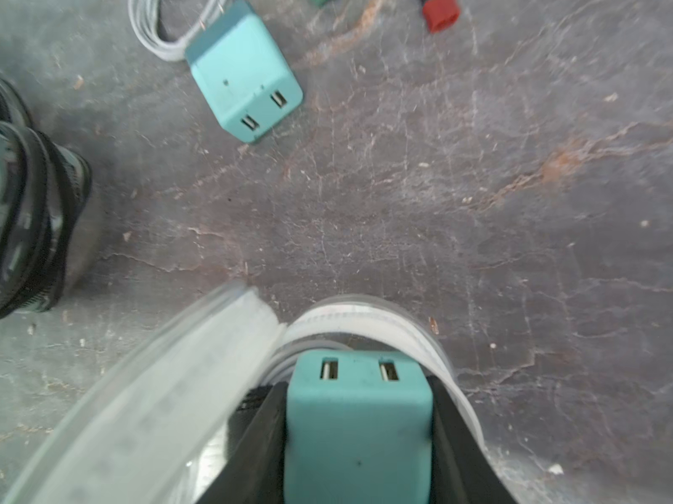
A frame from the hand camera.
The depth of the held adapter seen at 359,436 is 7.6cm.
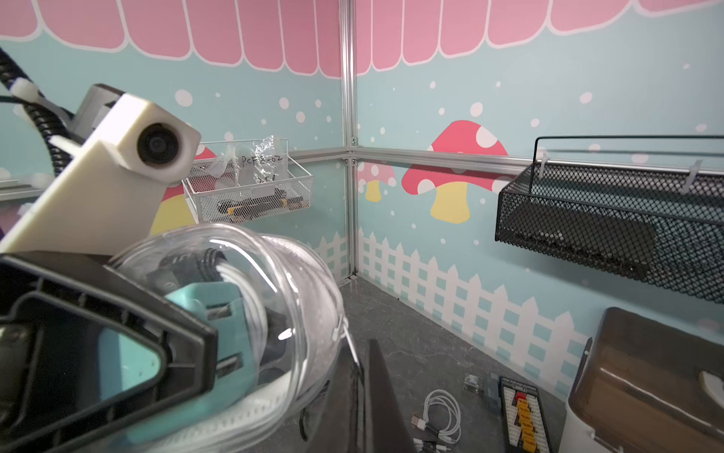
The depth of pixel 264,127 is 66.8cm.
